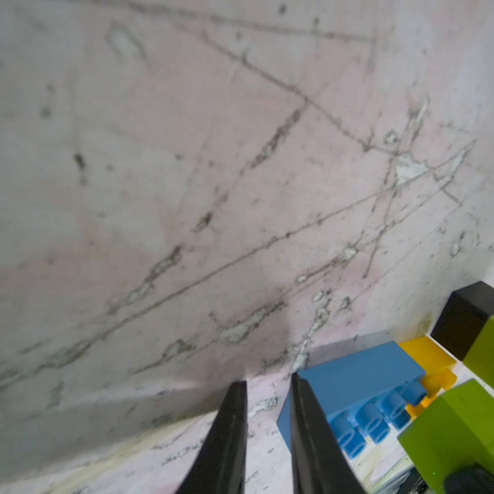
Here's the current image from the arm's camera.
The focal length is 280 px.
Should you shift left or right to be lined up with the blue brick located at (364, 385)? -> Right.
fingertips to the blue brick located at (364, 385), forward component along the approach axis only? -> About 0.010 meters.
